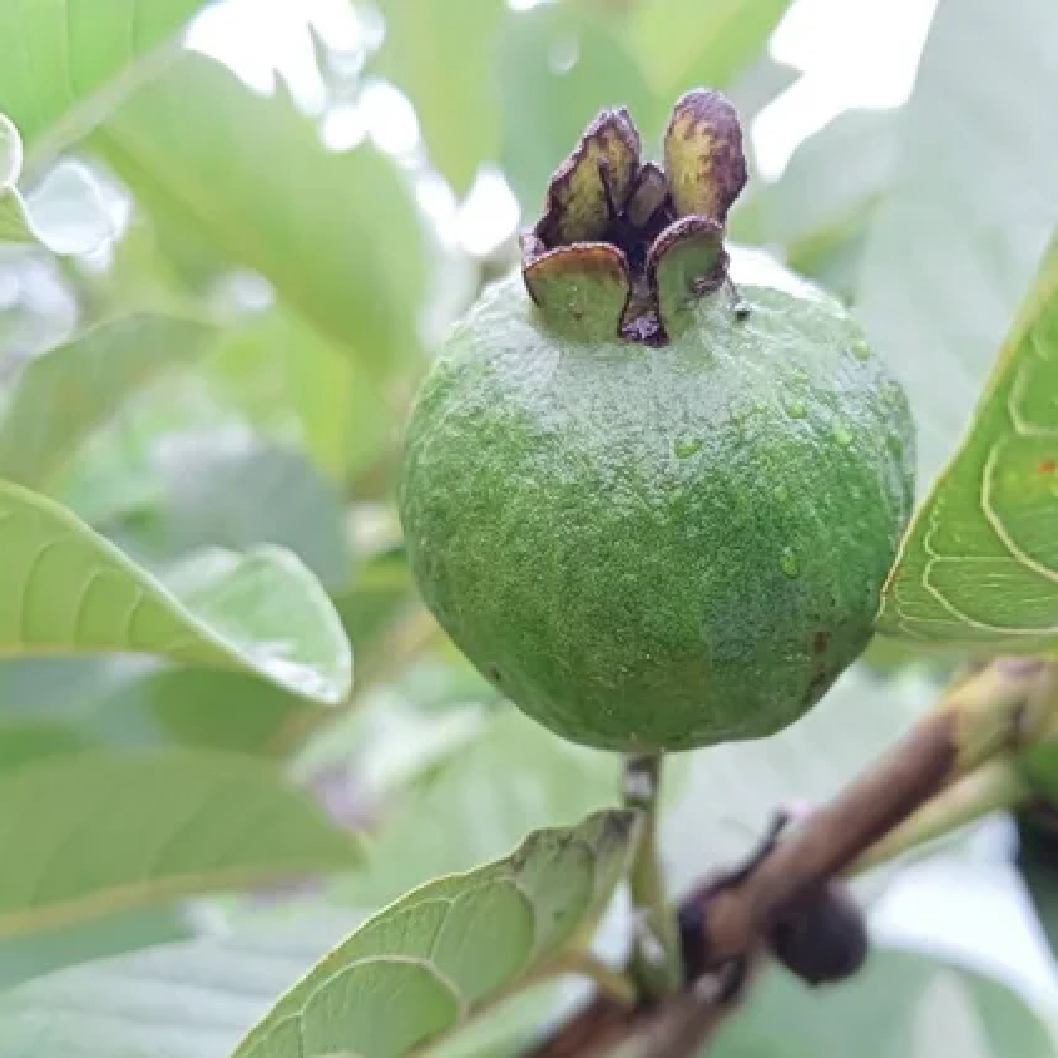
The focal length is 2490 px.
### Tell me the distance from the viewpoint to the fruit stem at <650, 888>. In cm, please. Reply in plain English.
Roughly 27.4cm.

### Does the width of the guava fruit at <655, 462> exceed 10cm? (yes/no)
no

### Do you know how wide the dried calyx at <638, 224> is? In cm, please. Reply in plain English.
Approximately 1.9cm.

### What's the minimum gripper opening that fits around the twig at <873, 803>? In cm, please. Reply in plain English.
That'd be about 0.7cm.

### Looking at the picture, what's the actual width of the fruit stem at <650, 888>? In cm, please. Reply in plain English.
Probably around 0.4cm.

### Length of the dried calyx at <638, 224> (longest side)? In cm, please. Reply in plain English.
My estimate is 2.6cm.

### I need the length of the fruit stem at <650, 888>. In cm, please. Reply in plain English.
It's about 2.7cm long.

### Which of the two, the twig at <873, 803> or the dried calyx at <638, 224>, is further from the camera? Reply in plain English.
The twig, it's more distant.

